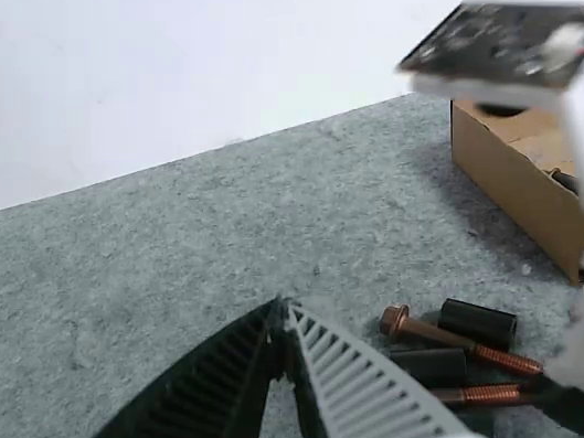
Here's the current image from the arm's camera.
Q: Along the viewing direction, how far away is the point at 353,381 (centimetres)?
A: 9.7
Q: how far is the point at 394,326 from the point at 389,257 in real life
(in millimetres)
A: 66
